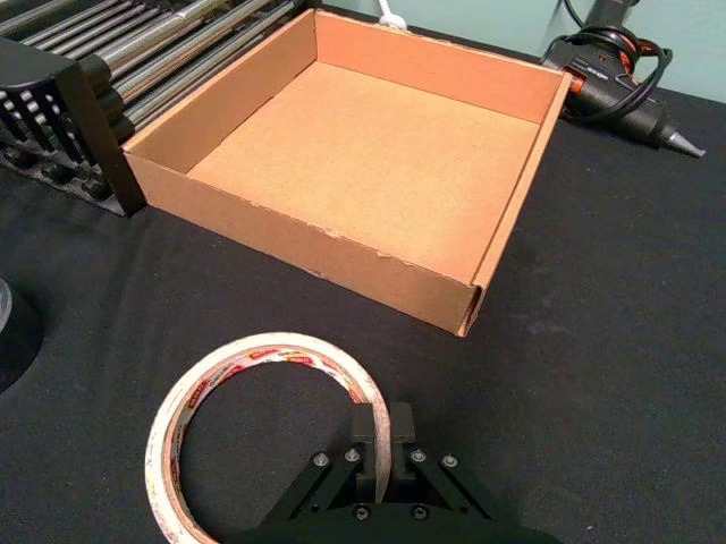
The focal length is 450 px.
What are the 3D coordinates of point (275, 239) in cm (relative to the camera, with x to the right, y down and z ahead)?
(-4.6, -2.0, 22.5)

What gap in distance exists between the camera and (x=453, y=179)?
0.919 ft

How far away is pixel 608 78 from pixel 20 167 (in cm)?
38.2

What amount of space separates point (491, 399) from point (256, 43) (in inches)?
10.99

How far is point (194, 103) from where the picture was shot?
263mm

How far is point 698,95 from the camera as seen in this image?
361 mm

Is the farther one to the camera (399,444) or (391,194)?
(391,194)

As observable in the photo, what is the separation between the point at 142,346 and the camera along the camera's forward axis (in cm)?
20.6

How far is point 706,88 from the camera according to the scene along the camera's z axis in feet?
1.17

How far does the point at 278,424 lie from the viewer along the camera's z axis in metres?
0.19

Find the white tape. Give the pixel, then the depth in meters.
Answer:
(263, 425), 0.185 meters

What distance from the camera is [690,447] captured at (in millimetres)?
182

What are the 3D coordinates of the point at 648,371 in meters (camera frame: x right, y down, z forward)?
(0.130, 0.042, 0.203)

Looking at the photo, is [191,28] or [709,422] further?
[191,28]

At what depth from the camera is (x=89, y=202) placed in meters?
0.26

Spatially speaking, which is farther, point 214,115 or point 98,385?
point 214,115

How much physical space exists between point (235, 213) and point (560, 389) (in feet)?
0.57

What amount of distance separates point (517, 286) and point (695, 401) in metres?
0.09
